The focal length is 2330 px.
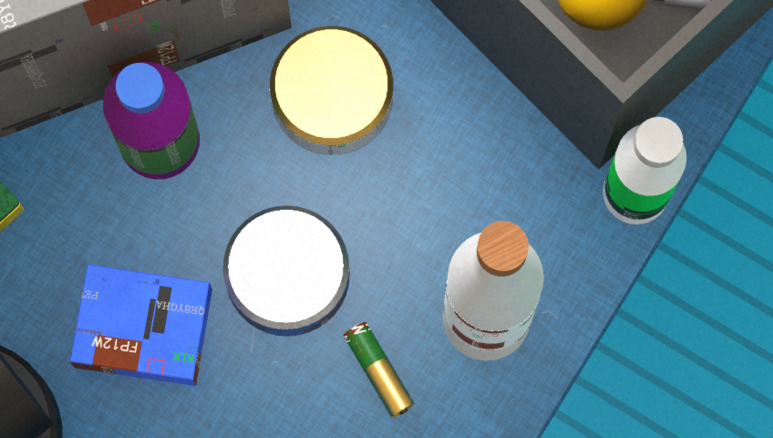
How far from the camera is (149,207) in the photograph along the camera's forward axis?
1610 millimetres

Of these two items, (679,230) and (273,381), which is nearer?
(273,381)

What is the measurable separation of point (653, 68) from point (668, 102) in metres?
0.168

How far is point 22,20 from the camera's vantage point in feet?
4.683

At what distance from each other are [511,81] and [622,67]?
0.078m

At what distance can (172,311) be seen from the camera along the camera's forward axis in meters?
1.566

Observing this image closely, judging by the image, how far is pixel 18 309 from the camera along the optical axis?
5.230ft

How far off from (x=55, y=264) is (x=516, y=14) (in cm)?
36.7

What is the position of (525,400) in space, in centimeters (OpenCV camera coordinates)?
(9.4, 12.3, 158.0)

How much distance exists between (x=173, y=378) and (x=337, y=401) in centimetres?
11.2

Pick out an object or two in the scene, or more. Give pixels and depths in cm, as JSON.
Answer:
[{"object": "bottle", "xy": [492, 292], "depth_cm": 142.0}]

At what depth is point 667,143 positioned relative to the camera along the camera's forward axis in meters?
1.474

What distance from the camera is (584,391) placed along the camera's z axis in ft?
7.730

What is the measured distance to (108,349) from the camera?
1.560m

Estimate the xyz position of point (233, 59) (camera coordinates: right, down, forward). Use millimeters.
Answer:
(-107, -111, 1634)

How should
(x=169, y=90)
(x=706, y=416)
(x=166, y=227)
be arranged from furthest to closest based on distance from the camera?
1. (x=706, y=416)
2. (x=166, y=227)
3. (x=169, y=90)

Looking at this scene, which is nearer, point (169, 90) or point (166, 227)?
point (169, 90)

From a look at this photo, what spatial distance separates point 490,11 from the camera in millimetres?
1537
